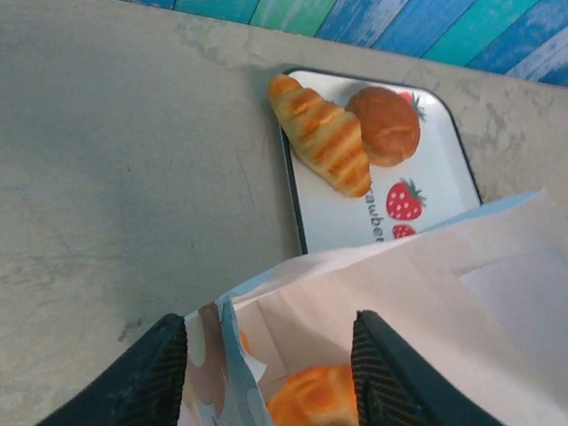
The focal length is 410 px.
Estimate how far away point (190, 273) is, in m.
0.347
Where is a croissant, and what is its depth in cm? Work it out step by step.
Location: (323, 139)
Edge pixels: (269, 89), (369, 173)
Span in the image = √((369 - 269)² + (173 - 89)²) = 131 px
Physical span ≈ 13.5 cm
Depth = focal length × physical span / span in the image = 410 × 13.5 / 131 = 42.3 cm
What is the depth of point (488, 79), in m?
0.656
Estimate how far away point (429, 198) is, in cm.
49.0
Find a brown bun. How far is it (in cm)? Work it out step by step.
Location: (383, 125)
Edge pixels: (371, 86), (404, 159)
Span in the image = √((404 - 371)² + (159 - 86)²) = 80 px
Physical span ≈ 9.3 cm
Depth = focal length × physical span / span in the image = 410 × 9.3 / 80 = 47.7 cm
